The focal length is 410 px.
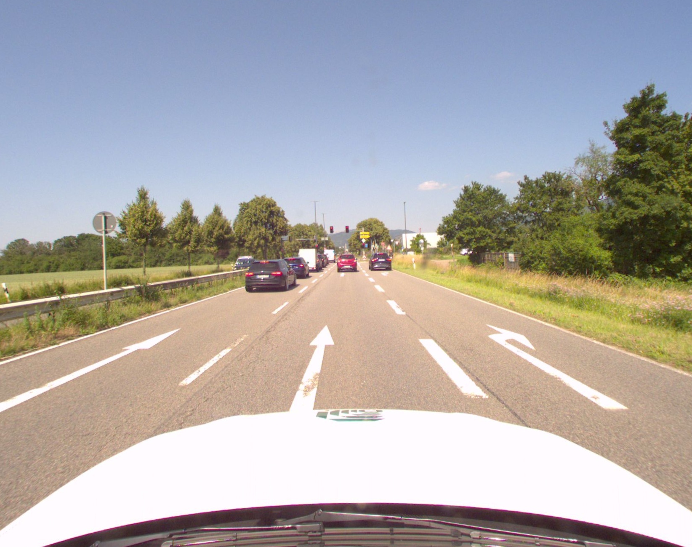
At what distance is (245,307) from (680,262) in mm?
23284

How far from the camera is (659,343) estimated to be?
616cm

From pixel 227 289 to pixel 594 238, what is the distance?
2019 centimetres

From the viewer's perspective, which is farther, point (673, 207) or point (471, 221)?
point (471, 221)

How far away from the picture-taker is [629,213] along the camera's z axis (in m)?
20.5

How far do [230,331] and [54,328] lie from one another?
10.8 feet

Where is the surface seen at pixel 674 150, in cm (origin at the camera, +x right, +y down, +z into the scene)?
(1702, -630, 2102)

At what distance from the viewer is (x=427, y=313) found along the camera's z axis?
10480mm

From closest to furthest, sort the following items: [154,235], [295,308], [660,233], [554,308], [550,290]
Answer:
1. [554,308]
2. [295,308]
3. [550,290]
4. [660,233]
5. [154,235]

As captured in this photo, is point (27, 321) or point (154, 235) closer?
point (27, 321)

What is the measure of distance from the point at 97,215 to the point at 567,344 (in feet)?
36.7

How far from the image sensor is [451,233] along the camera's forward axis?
45.2 meters

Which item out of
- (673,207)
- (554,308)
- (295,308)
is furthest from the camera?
(673,207)

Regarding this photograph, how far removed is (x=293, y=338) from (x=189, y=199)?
5218cm

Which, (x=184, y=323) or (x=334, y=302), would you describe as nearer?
(x=184, y=323)

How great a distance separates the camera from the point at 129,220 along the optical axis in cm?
4047

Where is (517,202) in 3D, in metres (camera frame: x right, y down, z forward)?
(18.61, -7.71, 44.42)

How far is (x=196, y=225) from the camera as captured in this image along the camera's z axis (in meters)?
52.9

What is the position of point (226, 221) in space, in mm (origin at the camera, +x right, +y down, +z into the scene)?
(-19926, -8518, 66939)

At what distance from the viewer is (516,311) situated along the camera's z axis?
34.1 feet

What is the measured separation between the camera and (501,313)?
10.2 metres

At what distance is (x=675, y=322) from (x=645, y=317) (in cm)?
66

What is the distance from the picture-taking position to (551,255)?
94.4 ft
